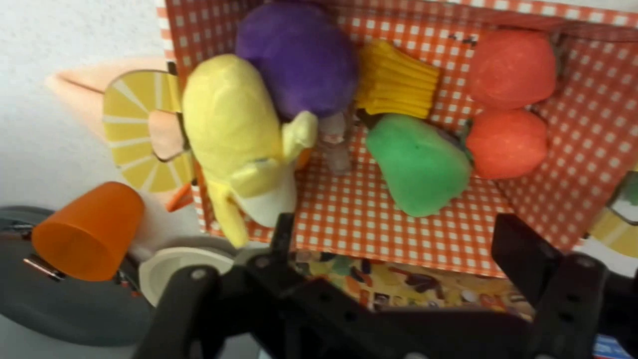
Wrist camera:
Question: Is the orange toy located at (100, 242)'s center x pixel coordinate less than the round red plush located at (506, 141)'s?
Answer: yes

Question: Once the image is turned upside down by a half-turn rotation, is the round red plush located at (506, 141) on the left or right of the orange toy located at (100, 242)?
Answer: left

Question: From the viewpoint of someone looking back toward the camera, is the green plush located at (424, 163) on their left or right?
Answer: left

